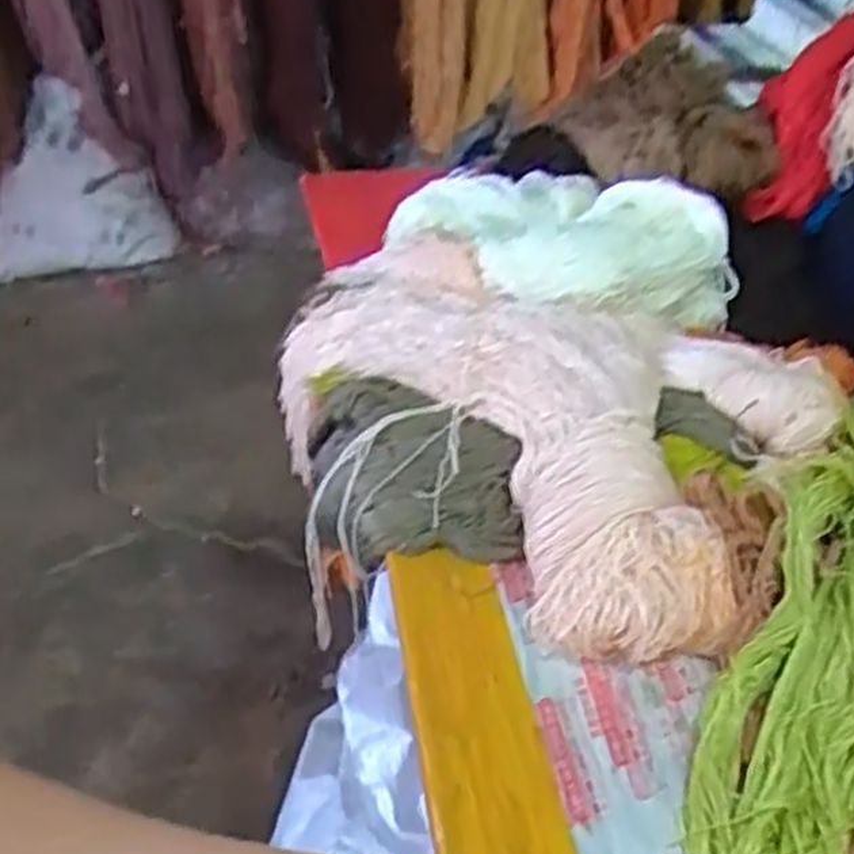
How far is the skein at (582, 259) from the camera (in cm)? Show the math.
Edge pixels: (393, 212), (738, 281)
Physical span ≈ 28.4 cm
Span in the image = √((738 − 393)² + (281 − 212)²) = 352 px
Focal length ≈ 1030 px
Depth = focal length × physical span ÷ span in the image = 1030 × 28.4 ÷ 352 = 83.1 cm
